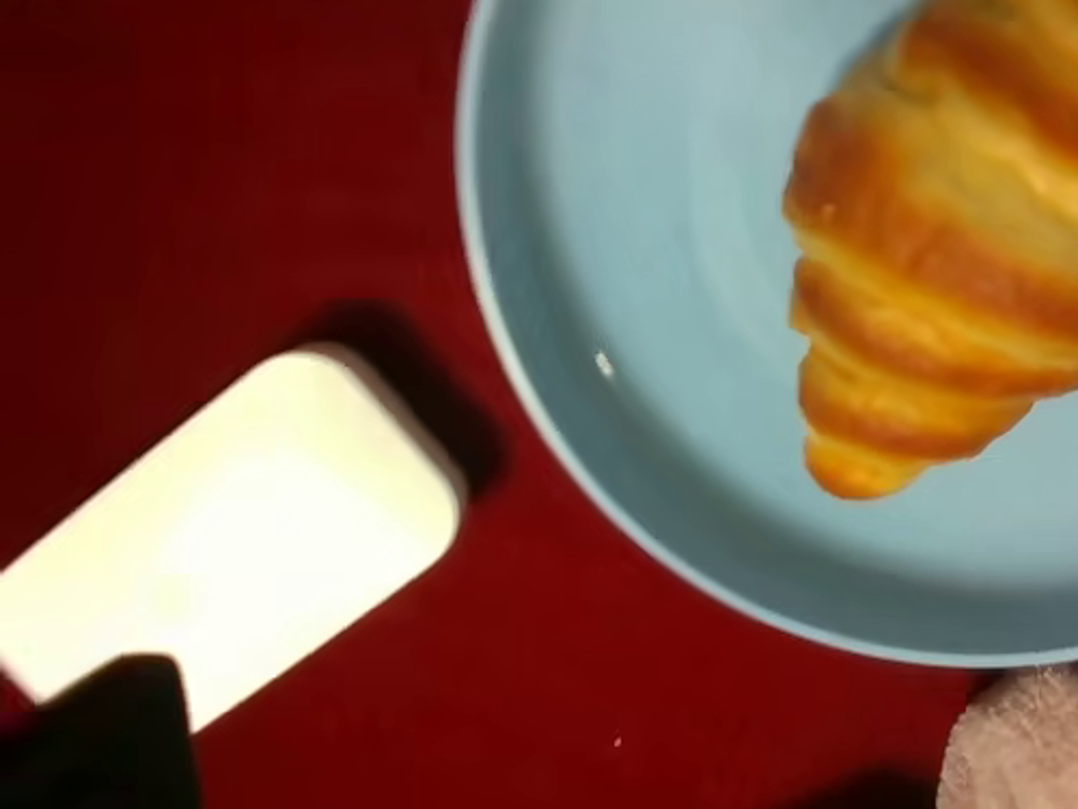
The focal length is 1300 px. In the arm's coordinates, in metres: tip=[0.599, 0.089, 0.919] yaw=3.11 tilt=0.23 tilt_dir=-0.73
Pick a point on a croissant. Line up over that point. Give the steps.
Croissant: at (994, 186)
Going straight down, the gripper lands at: (839, 383)
Gap right in the image ≈ 0.027 m
Gap up in the image ≈ 0.040 m
Image right, in the arm's axes = (cos(yaw), sin(yaw)) = (cos(3.11), sin(3.11)) = (-1.000, 0.032)
Image up, in the arm's axes = (-sin(yaw), cos(yaw)) = (-0.032, -1.000)
Move = gap right * image right + gap up * image up = 0.027 * (-1.000, 0.032) + 0.040 * (-0.032, -1.000) = (-0.028, -0.039) m
Target = tip + move = (0.599, 0.089) + (-0.028, -0.039) = (0.571, 0.050) m
Length of the move = sqrt((-0.028)^2 + (-0.039)^2) = 0.048 m
Lined up before the move (within 0.02 m)? 0.048 >= 0.02, so no
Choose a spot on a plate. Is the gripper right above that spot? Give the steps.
Plate: at (662, 24)
Going straight down, the gripper lands at: (839, 383)
Gap right in the image ≈ -0.041 m
Gap up in the image ≈ 0.068 m
Image right, in the arm's axes = (cos(yaw), sin(yaw)) = (cos(3.11), sin(3.11)) = (-1.000, 0.032)
Image up, in the arm's axes = (-sin(yaw), cos(yaw)) = (-0.032, -1.000)
Move = gap right * image right + gap up * image up = -0.041 * (-1.000, 0.032) + 0.068 * (-0.032, -1.000) = (0.039, -0.069) m
Target = tip + move = (0.599, 0.089) + (0.039, -0.069) = (0.638, 0.020) m
Length of the move = sqrt(0.039^2 + (-0.069)^2) = 0.079 m
Lined up (within 0.02 m)? 0.079 >= 0.02, so no
